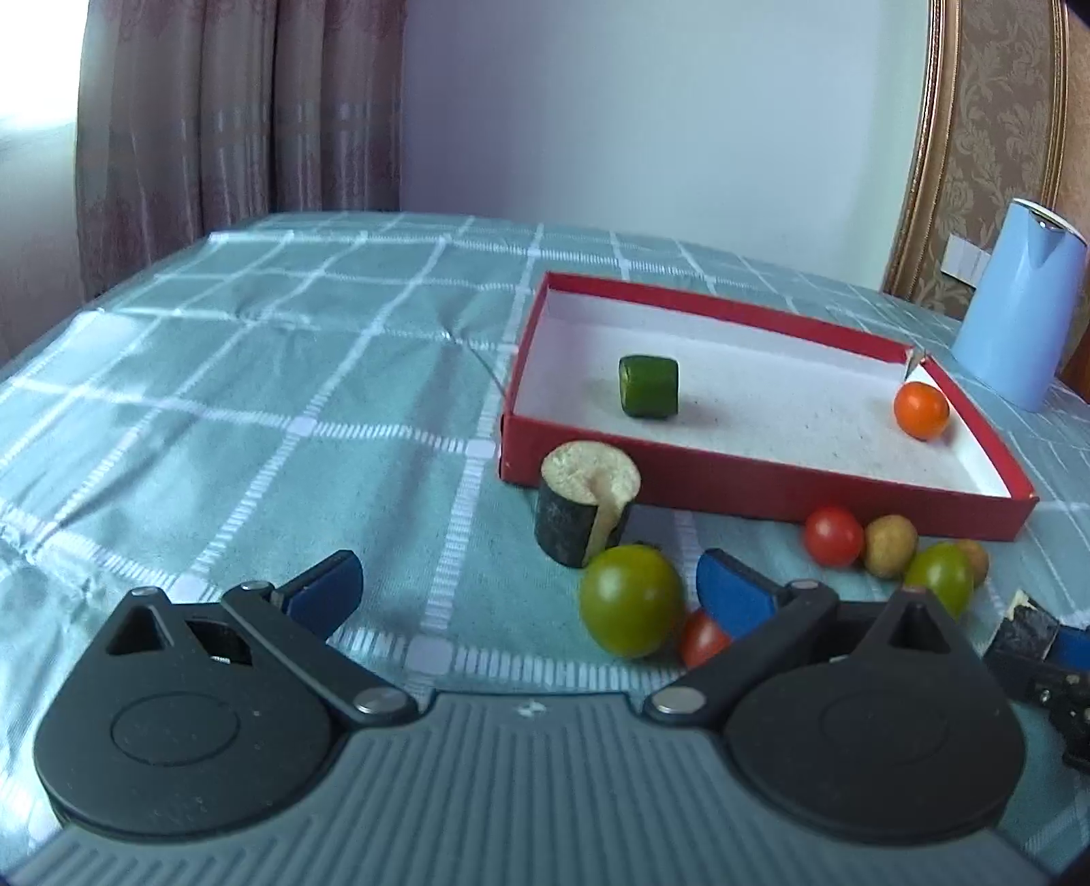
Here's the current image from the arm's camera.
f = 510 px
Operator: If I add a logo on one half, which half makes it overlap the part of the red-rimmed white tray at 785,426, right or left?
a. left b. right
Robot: b.
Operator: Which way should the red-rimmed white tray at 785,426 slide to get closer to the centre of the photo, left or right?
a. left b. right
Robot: a.
